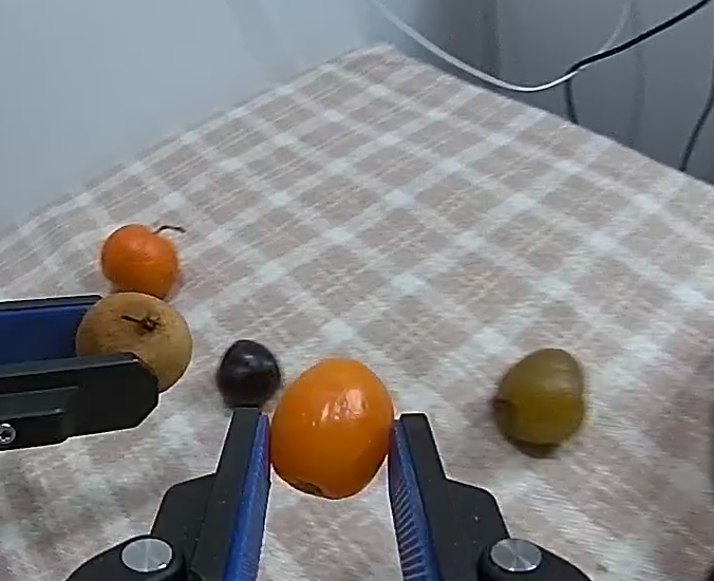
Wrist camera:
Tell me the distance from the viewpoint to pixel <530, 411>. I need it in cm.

20.4 cm

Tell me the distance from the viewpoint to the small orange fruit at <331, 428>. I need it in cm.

11.8 cm

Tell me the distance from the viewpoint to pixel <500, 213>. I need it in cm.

30.6 cm

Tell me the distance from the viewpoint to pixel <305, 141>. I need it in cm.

37.9 cm

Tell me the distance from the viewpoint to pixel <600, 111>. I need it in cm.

52.3 cm

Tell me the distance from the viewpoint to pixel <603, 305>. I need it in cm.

25.6 cm

